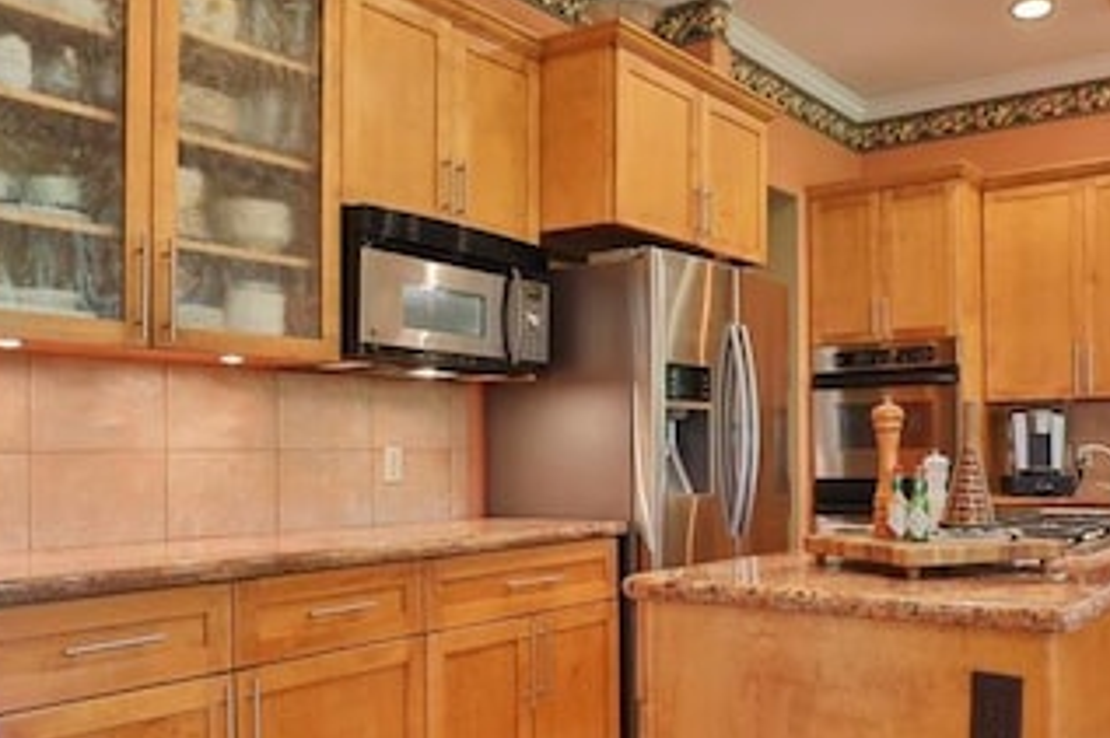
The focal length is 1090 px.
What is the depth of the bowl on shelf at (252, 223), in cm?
263.6
